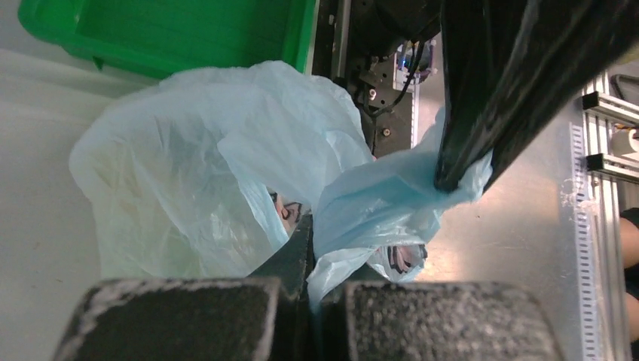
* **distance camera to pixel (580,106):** 612 millimeters
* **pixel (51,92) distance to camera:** 318 millimeters
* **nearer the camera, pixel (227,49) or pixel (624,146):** pixel (227,49)
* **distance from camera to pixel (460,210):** 472 millimeters
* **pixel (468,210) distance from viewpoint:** 476 millimeters
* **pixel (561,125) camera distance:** 585 millimeters
